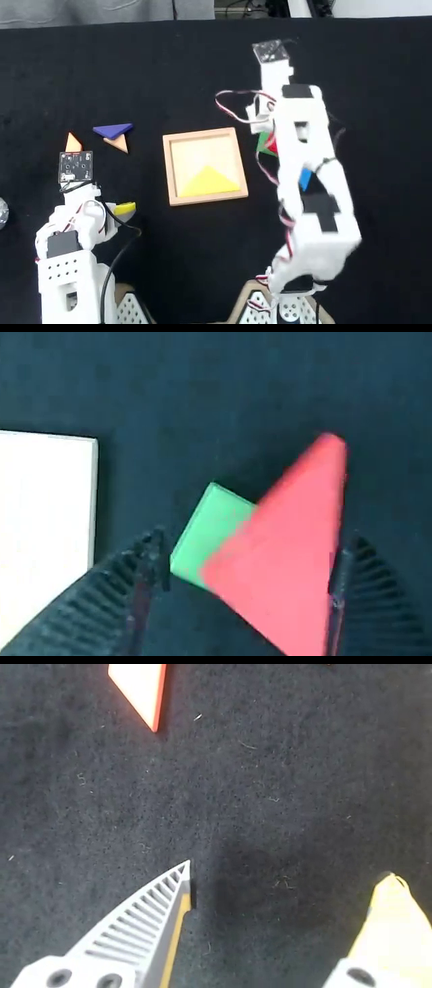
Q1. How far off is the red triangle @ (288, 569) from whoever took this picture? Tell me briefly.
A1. Approximately 154 millimetres.

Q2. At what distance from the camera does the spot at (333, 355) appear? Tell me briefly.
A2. 164 millimetres or so.

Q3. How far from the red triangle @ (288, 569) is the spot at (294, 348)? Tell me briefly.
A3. 79 millimetres or so.

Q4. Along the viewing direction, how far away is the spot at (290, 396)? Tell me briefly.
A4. The spot at (290, 396) sits about 166 millimetres away.

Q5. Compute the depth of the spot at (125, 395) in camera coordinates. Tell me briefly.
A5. 162 millimetres, roughly.

